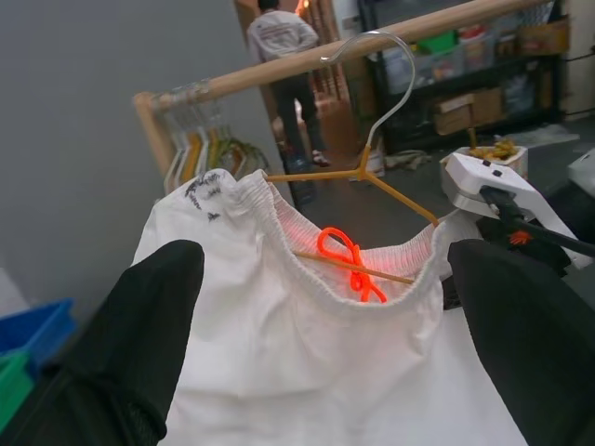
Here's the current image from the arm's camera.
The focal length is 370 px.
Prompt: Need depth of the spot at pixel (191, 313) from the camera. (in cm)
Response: about 9.4 cm

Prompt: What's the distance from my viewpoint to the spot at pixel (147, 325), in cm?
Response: about 6.8 cm

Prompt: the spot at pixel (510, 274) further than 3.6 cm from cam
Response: yes

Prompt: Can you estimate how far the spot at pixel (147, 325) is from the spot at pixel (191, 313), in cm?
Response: about 2.6 cm

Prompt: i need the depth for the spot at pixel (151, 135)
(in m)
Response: about 0.532 m

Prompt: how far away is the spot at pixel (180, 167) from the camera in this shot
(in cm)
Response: about 52.4 cm

